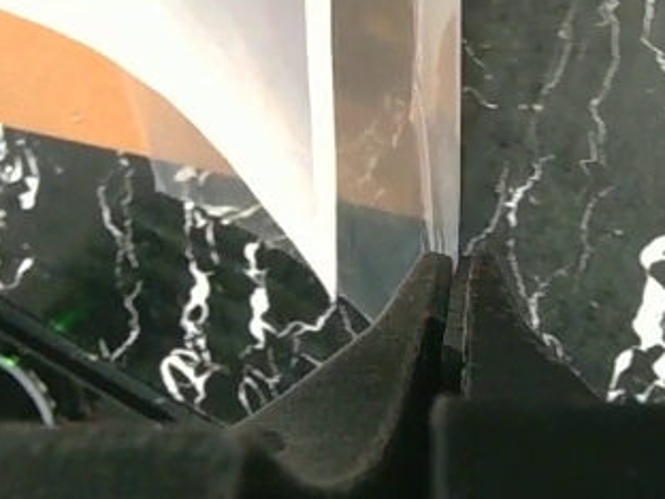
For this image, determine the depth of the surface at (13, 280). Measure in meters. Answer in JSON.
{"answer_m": 0.531}

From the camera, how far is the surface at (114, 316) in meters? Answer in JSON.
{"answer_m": 0.499}

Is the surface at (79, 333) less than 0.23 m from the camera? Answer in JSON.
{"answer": false}

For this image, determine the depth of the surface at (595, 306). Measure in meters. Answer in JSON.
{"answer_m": 0.336}

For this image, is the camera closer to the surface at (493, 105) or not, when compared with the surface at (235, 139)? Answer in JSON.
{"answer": true}

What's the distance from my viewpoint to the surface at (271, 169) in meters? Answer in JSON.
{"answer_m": 0.384}

